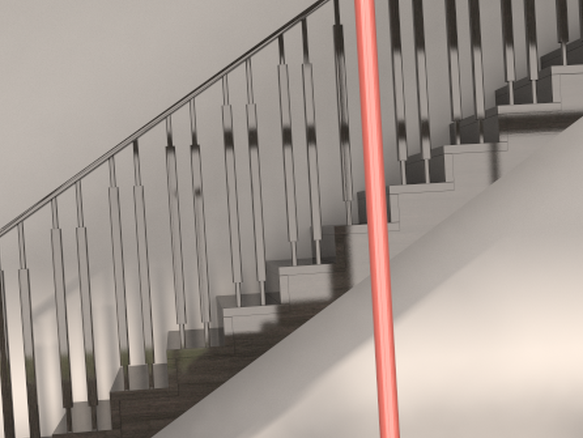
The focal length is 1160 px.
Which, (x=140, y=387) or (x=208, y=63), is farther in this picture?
(x=208, y=63)

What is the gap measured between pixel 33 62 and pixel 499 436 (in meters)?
3.34

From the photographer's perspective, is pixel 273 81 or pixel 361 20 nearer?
pixel 361 20

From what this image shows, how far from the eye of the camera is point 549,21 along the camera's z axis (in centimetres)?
662

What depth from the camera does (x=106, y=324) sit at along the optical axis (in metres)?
6.37

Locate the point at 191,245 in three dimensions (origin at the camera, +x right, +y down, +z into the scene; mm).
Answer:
(-552, 146, 6416)

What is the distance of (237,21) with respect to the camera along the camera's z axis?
21.2ft

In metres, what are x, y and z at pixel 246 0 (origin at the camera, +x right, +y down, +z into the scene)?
(-0.25, -1.20, 6.46)

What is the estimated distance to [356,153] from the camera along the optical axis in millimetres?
6511

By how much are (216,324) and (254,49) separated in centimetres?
171

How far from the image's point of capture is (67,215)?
635cm

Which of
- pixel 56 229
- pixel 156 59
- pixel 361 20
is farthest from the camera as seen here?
pixel 156 59

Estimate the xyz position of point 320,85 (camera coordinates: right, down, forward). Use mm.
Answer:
(165, -743, 6495)

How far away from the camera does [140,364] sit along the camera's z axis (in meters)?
6.38

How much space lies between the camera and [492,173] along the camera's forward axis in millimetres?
5573

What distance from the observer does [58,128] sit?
635cm

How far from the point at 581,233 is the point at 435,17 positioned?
4.87 feet

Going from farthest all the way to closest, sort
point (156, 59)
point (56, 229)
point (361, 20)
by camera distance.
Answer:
point (156, 59) > point (56, 229) > point (361, 20)

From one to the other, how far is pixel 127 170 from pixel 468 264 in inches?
78.2

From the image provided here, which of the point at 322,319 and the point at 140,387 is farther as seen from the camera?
the point at 322,319

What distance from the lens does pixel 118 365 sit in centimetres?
637

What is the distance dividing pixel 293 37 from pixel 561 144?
165 cm

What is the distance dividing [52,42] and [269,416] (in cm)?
237
